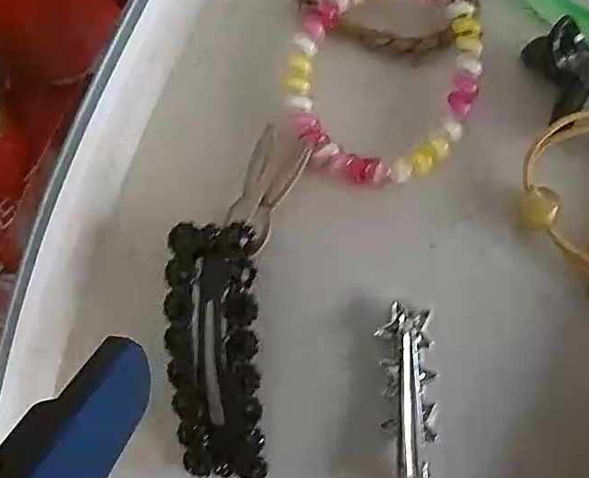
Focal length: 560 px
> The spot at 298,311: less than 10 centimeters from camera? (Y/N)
N
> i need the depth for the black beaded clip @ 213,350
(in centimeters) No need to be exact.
The depth is 16 centimeters.
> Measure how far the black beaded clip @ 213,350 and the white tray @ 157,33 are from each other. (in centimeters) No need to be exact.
Close to 11 centimeters.
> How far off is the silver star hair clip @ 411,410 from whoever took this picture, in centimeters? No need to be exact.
Somewhere near 16 centimeters.
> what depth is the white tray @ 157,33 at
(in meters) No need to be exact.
I'd estimate 0.18 meters.
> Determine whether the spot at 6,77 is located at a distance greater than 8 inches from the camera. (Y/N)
Y
